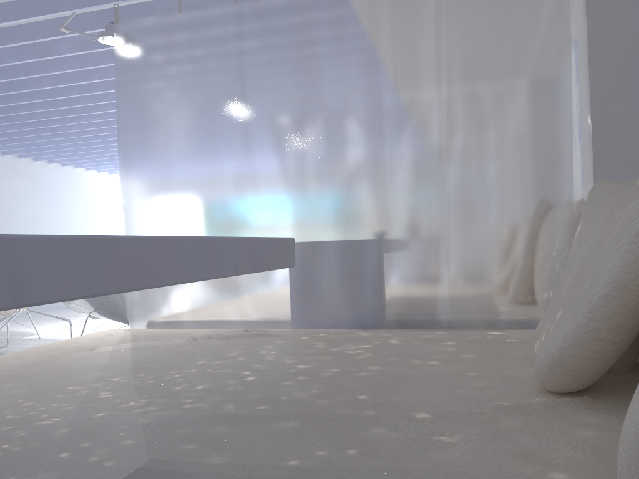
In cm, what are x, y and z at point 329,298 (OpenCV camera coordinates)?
(4, 25, 234)

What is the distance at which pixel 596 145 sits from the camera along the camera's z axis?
6.57 feet

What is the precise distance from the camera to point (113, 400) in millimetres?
1207

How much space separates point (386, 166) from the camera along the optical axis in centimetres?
230

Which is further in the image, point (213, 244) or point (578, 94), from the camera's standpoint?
point (578, 94)

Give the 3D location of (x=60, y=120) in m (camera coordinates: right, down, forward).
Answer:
(-3.41, -1.56, 7.27)

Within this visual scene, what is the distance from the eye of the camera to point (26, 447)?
0.93 m

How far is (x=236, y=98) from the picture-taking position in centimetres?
245

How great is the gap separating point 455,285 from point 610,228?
1.04 meters

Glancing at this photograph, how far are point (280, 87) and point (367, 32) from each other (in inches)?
16.8

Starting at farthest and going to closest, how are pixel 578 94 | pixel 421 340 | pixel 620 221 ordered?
pixel 578 94 → pixel 421 340 → pixel 620 221

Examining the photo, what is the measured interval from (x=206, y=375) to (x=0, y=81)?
5.21 metres

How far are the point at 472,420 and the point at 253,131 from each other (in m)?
1.76

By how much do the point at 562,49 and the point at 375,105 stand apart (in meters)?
0.73

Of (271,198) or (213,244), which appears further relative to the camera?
(271,198)

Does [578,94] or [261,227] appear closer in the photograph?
[261,227]

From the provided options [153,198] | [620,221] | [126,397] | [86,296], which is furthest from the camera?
[153,198]

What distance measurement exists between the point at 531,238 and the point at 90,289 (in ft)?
6.14

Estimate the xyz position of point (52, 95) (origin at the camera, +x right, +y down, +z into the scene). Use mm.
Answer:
(-2921, -1571, 6045)

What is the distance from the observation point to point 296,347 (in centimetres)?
179

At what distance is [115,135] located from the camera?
27.1 ft

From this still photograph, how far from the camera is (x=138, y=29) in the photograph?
2.58 metres

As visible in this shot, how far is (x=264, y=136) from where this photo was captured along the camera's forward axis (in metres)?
2.41
